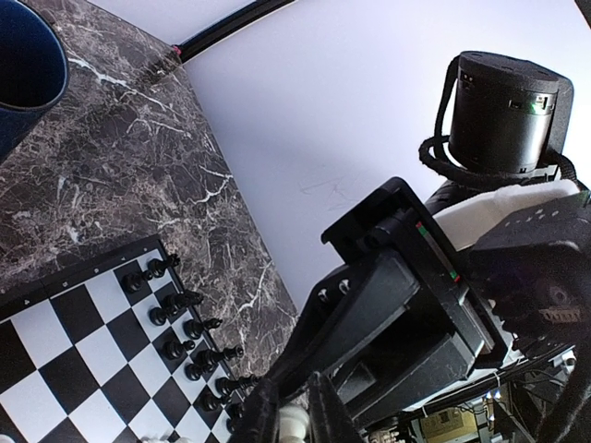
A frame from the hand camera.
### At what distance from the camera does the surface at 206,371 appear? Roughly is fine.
25 centimetres

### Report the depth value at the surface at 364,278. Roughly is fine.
11 centimetres

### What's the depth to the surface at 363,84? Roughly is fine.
58 centimetres

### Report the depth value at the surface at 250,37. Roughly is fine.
61 centimetres

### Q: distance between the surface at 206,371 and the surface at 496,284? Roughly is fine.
24 centimetres

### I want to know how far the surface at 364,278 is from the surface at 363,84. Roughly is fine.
57 centimetres

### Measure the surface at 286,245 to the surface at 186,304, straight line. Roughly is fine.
41 centimetres

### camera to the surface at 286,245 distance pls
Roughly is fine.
66 centimetres

